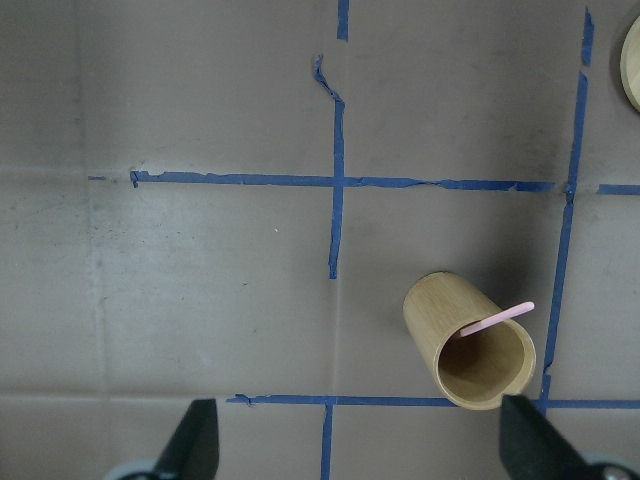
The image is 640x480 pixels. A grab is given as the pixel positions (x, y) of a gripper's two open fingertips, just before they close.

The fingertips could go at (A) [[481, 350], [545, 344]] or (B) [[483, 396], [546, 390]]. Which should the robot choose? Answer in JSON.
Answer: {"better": "A", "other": "finger_hits_object"}

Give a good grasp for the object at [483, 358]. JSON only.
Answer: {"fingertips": [[489, 292], [505, 391]]}

